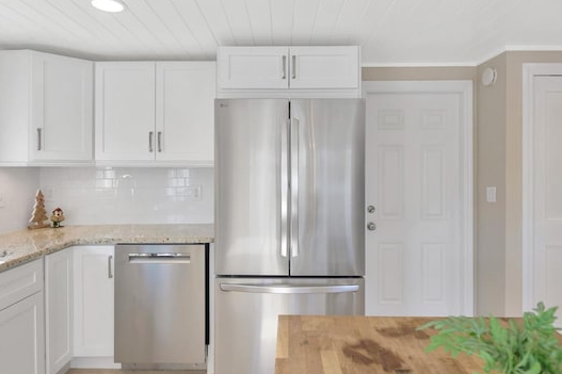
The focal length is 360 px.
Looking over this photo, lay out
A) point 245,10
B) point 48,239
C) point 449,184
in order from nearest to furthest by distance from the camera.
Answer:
point 245,10 → point 48,239 → point 449,184

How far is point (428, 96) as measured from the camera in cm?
293

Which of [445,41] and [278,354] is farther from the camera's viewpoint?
[445,41]

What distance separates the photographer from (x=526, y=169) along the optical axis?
2.53 m

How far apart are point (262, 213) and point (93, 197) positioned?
166 centimetres

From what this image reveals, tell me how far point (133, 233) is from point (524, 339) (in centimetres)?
239

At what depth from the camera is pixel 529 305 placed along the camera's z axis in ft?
8.59

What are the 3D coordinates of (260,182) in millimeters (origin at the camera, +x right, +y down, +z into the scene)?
(-126, -28, 2188)

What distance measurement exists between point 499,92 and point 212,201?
236cm

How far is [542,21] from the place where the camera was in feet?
6.90

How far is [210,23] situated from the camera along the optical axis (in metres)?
2.10

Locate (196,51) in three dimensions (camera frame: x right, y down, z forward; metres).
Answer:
(-0.63, -1.02, 2.62)

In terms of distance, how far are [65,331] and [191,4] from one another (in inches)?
86.3

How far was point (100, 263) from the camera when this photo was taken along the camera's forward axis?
2413mm

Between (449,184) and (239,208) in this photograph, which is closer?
(239,208)

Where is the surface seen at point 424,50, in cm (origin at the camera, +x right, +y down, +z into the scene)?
(105, -100, 258)

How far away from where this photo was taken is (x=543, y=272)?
2593mm

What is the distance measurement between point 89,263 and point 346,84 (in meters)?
2.11

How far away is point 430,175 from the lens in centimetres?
296

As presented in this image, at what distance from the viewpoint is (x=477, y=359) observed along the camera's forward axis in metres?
1.03

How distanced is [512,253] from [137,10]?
9.44 feet

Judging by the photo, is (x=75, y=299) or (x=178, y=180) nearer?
(x=75, y=299)

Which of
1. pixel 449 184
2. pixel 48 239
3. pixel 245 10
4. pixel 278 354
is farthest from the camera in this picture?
pixel 449 184
